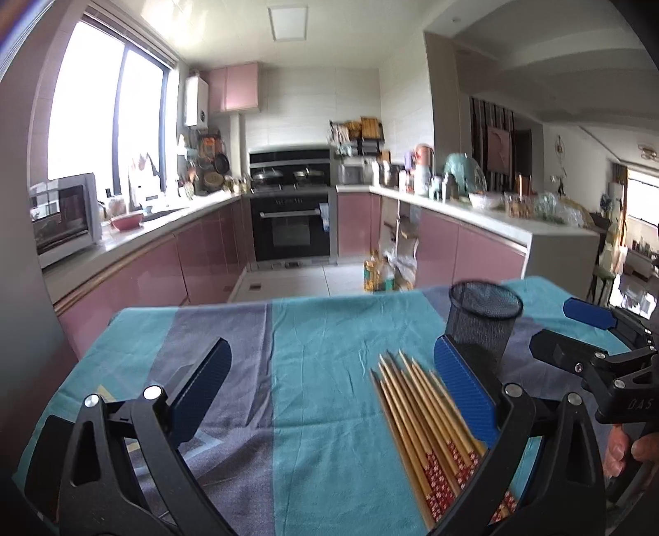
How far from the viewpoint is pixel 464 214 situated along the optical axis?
0.93m

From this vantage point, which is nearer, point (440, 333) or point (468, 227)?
point (440, 333)

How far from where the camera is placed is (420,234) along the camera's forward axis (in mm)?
1433

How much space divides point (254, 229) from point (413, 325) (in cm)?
223.5

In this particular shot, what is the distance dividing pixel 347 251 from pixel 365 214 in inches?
16.30

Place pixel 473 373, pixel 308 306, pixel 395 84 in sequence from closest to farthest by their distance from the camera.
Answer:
pixel 473 373 < pixel 308 306 < pixel 395 84

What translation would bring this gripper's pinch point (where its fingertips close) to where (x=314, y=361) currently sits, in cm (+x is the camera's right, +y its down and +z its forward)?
(-2.0, 7.9, 15.9)

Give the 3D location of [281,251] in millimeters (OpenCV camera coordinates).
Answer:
(-501, -153, 2485)

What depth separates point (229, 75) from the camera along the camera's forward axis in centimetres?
198.6

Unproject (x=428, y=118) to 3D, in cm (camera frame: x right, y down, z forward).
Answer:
(74.7, -113.4, 160.7)

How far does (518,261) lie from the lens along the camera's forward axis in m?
0.65

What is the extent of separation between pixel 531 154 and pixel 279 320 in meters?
4.80

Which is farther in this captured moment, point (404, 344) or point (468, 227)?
point (468, 227)

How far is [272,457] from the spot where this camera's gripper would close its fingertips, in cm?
14.0

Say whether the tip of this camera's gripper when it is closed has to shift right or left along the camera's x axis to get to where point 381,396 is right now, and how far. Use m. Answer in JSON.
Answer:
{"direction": "right", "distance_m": 0.051}

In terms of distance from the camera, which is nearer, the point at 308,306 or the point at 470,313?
the point at 470,313

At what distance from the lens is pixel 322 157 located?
2.59 m

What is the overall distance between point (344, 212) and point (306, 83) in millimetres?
1656

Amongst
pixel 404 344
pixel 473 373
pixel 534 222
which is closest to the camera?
pixel 473 373

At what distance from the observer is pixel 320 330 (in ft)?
1.14

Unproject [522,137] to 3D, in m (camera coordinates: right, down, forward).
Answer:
(3.153, -2.136, 2.872)

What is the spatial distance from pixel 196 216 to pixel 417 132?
1.80 metres

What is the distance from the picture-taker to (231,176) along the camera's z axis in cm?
259.3

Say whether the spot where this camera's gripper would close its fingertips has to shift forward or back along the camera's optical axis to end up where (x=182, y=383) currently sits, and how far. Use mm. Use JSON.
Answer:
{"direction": "back", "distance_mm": 60}

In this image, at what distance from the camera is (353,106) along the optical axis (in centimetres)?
254.2

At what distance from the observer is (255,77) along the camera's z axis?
2.05 metres

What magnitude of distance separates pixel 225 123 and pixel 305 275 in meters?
1.97
